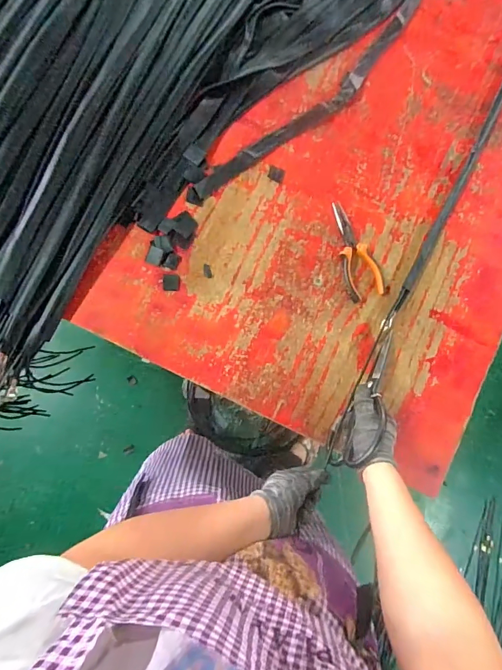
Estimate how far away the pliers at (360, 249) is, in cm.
64.4
